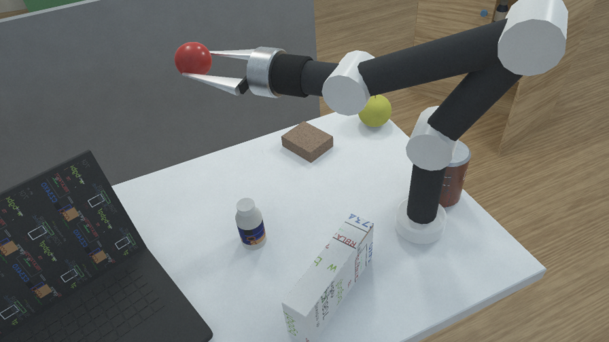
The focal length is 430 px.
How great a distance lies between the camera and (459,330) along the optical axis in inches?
48.65

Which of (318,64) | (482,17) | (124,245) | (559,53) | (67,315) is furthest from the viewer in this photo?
(482,17)

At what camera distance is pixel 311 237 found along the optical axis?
75.9 centimetres

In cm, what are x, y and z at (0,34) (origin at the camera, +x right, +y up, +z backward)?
(-65.7, 29.4, -93.4)

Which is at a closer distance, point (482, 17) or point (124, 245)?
point (124, 245)

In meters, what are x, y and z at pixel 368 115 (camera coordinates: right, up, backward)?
(0.139, 0.119, -0.932)

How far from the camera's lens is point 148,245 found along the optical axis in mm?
772

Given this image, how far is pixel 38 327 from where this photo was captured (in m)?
0.657

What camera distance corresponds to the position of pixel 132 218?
32.45 inches

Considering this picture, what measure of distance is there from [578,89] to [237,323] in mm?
2062

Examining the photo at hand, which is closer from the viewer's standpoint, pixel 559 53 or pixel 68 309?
pixel 559 53

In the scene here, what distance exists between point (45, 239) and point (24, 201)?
0.223ft

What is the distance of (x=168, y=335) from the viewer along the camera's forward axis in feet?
2.076

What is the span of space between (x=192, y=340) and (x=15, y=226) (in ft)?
0.985

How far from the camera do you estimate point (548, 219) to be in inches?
59.02

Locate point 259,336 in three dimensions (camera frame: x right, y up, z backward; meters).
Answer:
(-0.065, -0.243, -0.635)

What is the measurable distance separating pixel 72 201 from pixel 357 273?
0.453 metres

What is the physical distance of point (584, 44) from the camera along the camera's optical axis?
7.650 ft

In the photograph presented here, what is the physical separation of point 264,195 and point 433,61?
436 millimetres

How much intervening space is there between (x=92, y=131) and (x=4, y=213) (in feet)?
1.946

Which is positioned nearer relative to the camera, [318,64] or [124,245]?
[318,64]

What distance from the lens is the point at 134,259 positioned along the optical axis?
73.8 cm

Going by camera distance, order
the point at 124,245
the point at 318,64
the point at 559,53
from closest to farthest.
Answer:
the point at 559,53 < the point at 318,64 < the point at 124,245
